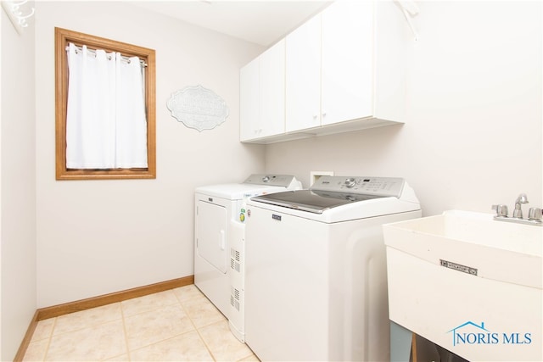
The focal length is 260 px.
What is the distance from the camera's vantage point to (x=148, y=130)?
2.29 meters

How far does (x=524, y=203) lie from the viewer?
1101mm

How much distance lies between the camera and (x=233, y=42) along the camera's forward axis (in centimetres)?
269

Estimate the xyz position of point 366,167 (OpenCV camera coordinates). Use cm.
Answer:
(68, -10, 184)

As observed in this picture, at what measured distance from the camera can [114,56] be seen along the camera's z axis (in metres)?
2.12

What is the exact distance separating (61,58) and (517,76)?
9.30 ft

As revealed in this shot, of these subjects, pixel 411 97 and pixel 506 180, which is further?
pixel 411 97

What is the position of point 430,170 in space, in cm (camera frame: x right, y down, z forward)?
(94, -6, 152)

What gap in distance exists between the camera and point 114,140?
215 centimetres

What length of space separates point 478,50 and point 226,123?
2.04 metres

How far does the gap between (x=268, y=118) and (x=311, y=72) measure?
0.59 meters

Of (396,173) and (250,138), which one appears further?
(250,138)

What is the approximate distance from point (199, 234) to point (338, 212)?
157 centimetres

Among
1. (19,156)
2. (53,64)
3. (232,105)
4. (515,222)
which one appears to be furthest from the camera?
(232,105)

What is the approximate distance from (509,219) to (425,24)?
1185mm

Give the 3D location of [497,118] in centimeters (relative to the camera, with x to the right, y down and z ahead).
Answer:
(111, -31, 126)

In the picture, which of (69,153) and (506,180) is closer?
(506,180)

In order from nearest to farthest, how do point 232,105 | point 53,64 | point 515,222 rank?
1. point 515,222
2. point 53,64
3. point 232,105

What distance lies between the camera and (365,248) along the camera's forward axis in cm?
124

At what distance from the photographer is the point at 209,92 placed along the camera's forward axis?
254 cm

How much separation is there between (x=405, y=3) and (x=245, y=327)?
2.20 metres

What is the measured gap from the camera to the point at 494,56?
1.27 metres

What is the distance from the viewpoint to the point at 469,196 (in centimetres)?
136
